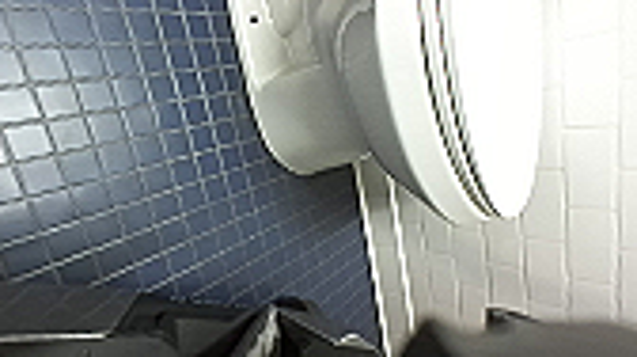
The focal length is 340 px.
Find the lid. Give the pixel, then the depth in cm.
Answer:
(498, 89), 46.7 cm

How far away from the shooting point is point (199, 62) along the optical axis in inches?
26.34

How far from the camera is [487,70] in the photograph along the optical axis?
0.438 metres

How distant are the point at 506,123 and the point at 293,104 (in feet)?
1.240

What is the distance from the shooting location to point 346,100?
56.8cm

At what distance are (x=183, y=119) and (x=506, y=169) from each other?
22.08 inches

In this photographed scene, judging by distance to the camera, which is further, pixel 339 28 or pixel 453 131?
pixel 339 28

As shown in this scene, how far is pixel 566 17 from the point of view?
0.588 metres

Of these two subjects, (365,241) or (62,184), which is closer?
(62,184)

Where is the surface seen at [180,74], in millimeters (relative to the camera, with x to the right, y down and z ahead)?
(-253, -214, 641)

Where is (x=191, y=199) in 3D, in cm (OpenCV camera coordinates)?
(-23.5, 2.3, 65.2)

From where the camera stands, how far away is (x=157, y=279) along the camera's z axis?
60.4 centimetres

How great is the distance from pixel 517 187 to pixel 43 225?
72.7cm

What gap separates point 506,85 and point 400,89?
17.9 centimetres

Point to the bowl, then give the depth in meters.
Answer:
[309, 93], 0.650 meters

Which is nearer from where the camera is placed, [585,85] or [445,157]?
[445,157]

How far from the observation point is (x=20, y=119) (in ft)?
1.563

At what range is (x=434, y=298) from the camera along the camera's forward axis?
956 mm

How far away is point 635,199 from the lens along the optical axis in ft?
1.956
